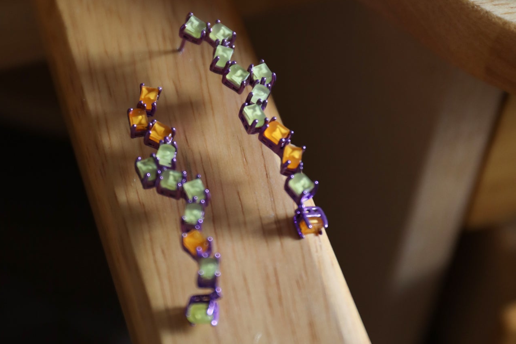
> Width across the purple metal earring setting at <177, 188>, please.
Probably around 1 centimetre.
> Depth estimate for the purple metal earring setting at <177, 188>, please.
I'd say 18 centimetres.
